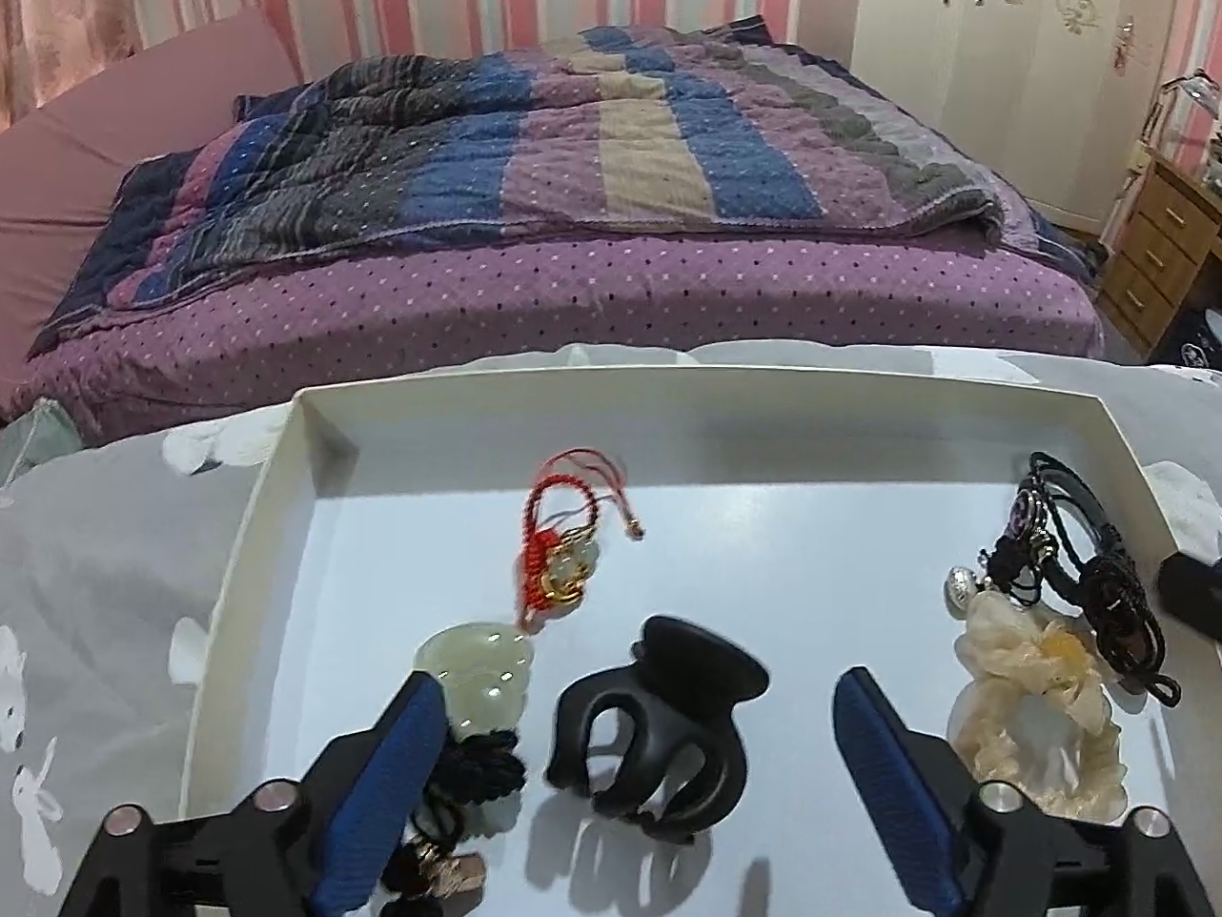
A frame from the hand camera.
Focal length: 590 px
What's the actual width across the clip? Measure in inches. -> 1.8 in
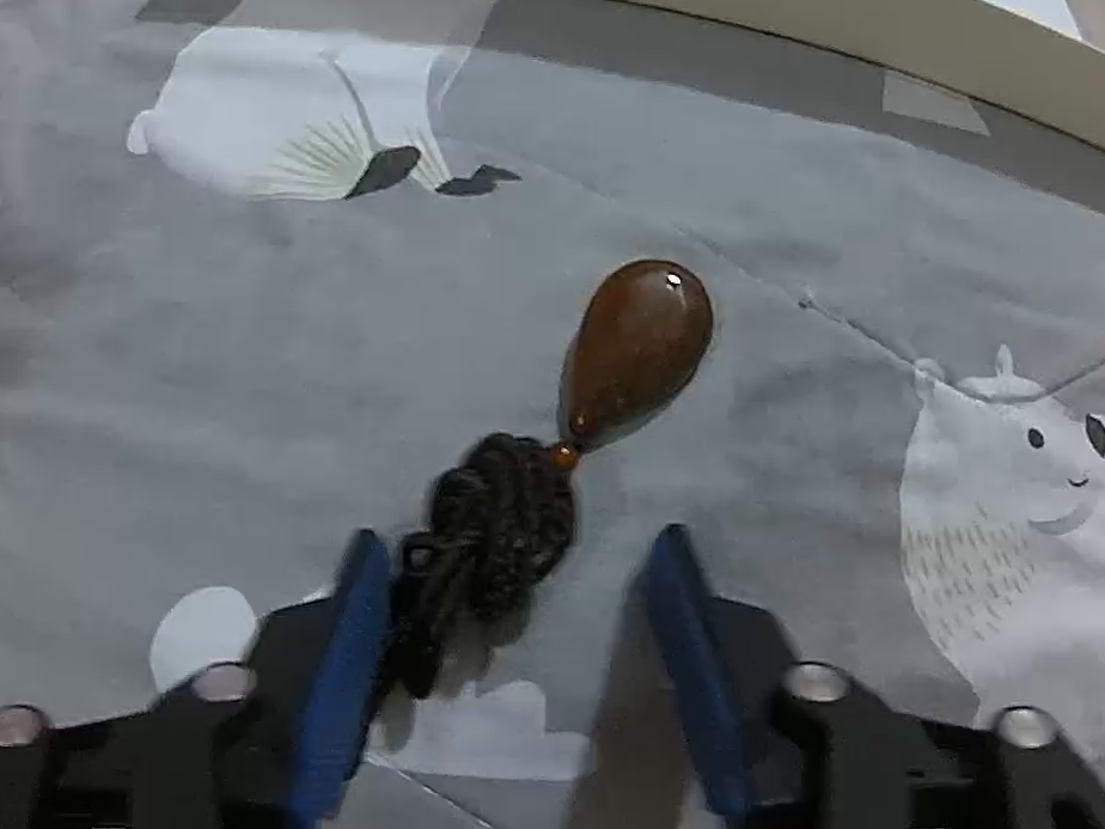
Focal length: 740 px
What's the actual width across the brown teardrop pendant? Measure in inches. -> 0.9 in
